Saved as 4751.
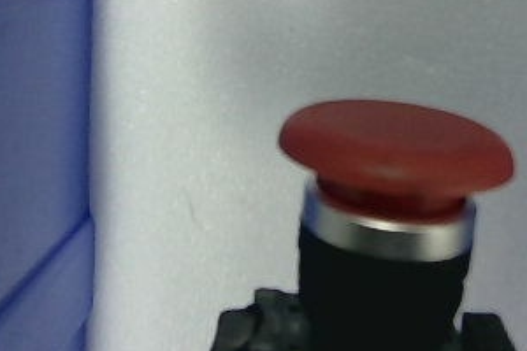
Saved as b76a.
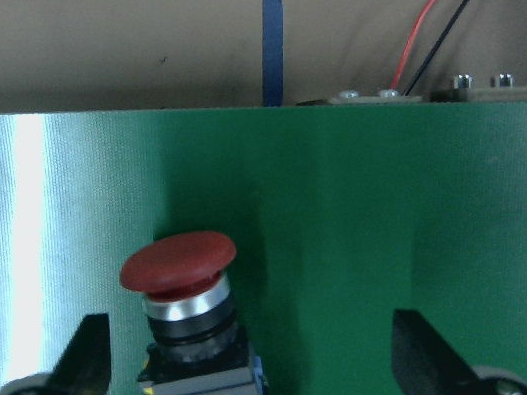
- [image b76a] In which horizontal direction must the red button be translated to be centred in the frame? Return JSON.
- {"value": "right"}
